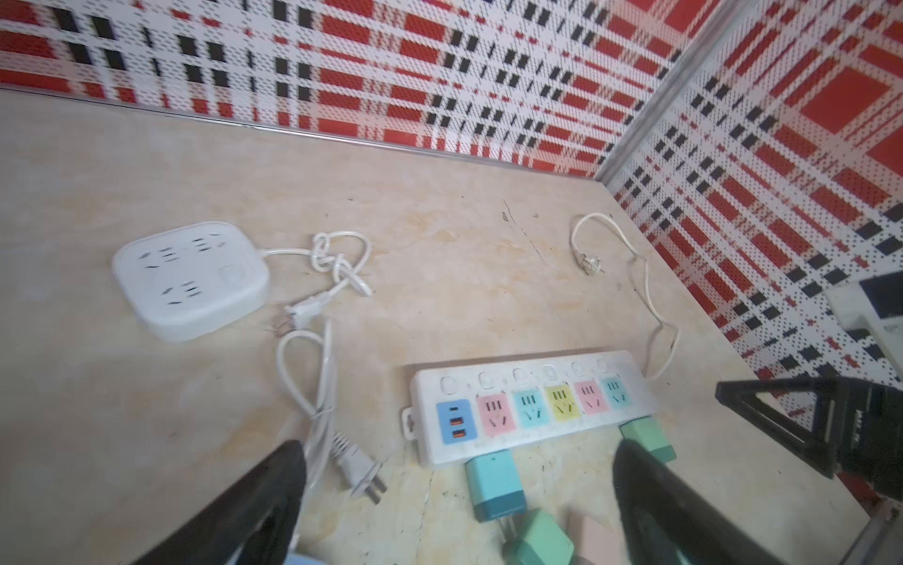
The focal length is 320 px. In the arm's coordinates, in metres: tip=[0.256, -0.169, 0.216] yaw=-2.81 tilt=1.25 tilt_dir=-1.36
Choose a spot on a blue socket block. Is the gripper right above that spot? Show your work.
Blue socket block: at (456, 418)
Spot straight below the gripper: (359, 544)
Gap right in the picture ≈ 0.066 m
Gap up in the picture ≈ 0.085 m
Picture right, in the arm's axes = (cos(yaw), sin(yaw)) = (cos(-2.81), sin(-2.81)) = (-0.946, -0.326)
Picture up, in the arm's axes = (-sin(yaw), cos(yaw)) = (0.326, -0.946)
Move = gap right × picture right + gap up × picture up = 0.066 × (-0.946, -0.326) + 0.085 × (0.326, -0.946) = (-0.035, -0.102) m
New position = tip + move = (0.256, -0.169) + (-0.035, -0.102) = (0.221, -0.271) m
Distance to move = √((-0.035)² + (-0.102)²) = 0.108 m
Lined up (within 0.02 m)? 0.108 ≥ 0.02, so no
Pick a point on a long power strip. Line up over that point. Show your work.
Long power strip: at (490, 407)
Spot straight below the gripper: (359, 544)
Gap right in the picture ≈ 0.101 m
Gap up in the picture ≈ 0.100 m
Picture right, in the arm's axes = (cos(yaw), sin(yaw)) = (cos(-2.81), sin(-2.81)) = (-0.946, -0.326)
Picture up, in the arm's axes = (-sin(yaw), cos(yaw)) = (0.326, -0.946)
Move = gap right × picture right + gap up × picture up = 0.101 × (-0.946, -0.326) + 0.100 × (0.326, -0.946) = (-0.063, -0.128) m
New position = tip + move = (0.256, -0.169) + (-0.063, -0.128) = (0.193, -0.297) m
Distance to move = √((-0.063)² + (-0.128)²) = 0.143 m
Lined up before moving (within 0.02 m)? 0.143 ≥ 0.02, so no
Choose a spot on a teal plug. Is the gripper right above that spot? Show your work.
Teal plug: at (494, 481)
Spot straight below the gripper: (359, 544)
Gap right in the picture ≈ 0.101 m
Gap up in the picture ≈ 0.040 m
Picture right, in the arm's axes = (cos(yaw), sin(yaw)) = (cos(-2.81), sin(-2.81)) = (-0.946, -0.326)
Picture up, in the arm's axes = (-sin(yaw), cos(yaw)) = (0.326, -0.946)
Move = gap right × picture right + gap up × picture up = 0.101 × (-0.946, -0.326) + 0.040 × (0.326, -0.946) = (-0.083, -0.071) m
New position = tip + move = (0.256, -0.169) + (-0.083, -0.071) = (0.173, -0.240) m
Distance to move = √((-0.083)² + (-0.071)²) = 0.109 m
Lined up (within 0.02 m)? 0.109 ≥ 0.02, so no
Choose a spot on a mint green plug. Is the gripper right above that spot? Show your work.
Mint green plug: at (641, 430)
Spot straight below the gripper: (359, 544)
Gap right in the picture ≈ 0.293 m
Gap up in the picture ≈ 0.105 m
Picture right, in the arm's axes = (cos(yaw), sin(yaw)) = (cos(-2.81), sin(-2.81)) = (-0.946, -0.326)
Picture up, in the arm's axes = (-sin(yaw), cos(yaw)) = (0.326, -0.946)
Move = gap right × picture right + gap up × picture up = 0.293 × (-0.946, -0.326) + 0.105 × (0.326, -0.946) = (-0.243, -0.195) m
New position = tip + move = (0.256, -0.169) + (-0.243, -0.195) = (0.013, -0.364) m
Distance to move = √((-0.243)² + (-0.195)²) = 0.312 m
Lined up (within 0.02 m)? 0.312 ≥ 0.02, so no
